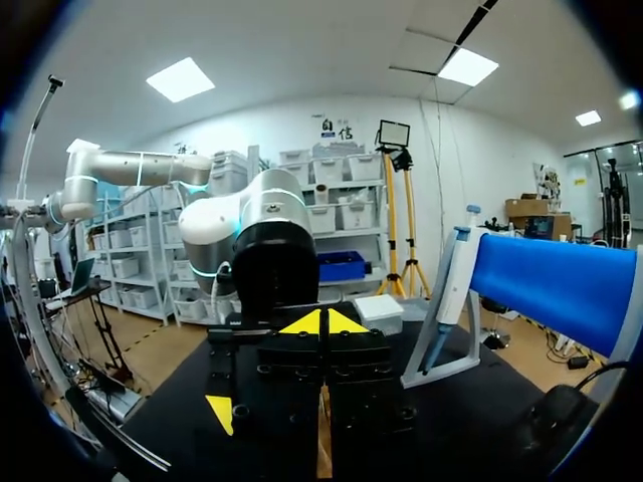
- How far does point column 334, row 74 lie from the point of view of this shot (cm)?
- 182.3 cm
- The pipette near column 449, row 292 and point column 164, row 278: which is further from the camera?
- Point column 164, row 278
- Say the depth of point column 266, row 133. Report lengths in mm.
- 2270 mm
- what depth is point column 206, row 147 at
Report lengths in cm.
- 227.9 cm
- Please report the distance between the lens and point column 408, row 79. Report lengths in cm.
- 184.1 cm
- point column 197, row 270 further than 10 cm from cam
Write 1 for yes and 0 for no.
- 1
